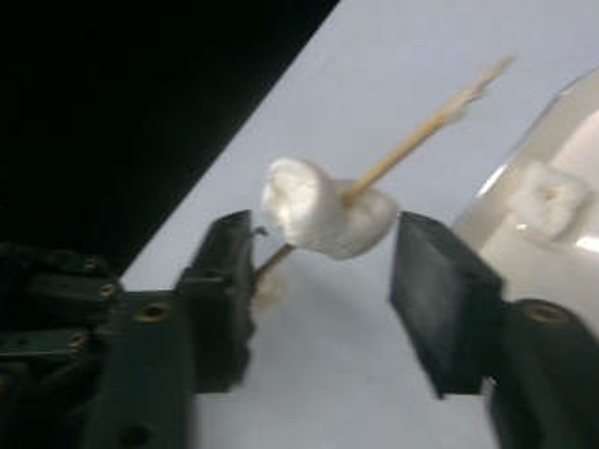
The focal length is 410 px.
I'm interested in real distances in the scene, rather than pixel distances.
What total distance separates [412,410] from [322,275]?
98 millimetres

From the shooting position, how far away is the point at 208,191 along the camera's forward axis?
1.388ft

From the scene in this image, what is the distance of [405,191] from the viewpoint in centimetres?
24.8

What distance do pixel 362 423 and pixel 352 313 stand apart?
5.7cm

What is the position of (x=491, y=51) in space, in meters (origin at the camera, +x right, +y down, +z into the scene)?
(0.121, -0.110, 0.262)

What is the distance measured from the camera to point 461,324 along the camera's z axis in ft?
0.244

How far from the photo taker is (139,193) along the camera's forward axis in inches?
36.68

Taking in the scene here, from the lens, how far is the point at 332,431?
200mm

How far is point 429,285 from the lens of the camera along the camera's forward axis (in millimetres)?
85

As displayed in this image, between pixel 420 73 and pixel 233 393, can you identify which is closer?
pixel 233 393

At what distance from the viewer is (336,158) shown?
310mm

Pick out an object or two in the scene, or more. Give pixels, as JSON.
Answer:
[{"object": "marshmallow", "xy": [328, 219]}]

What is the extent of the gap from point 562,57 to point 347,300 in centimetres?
17.7

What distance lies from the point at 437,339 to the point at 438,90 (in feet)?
0.765

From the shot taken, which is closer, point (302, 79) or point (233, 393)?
point (233, 393)

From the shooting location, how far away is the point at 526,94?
0.227 meters

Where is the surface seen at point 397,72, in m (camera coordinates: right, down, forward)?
(0.075, -0.118, 0.316)
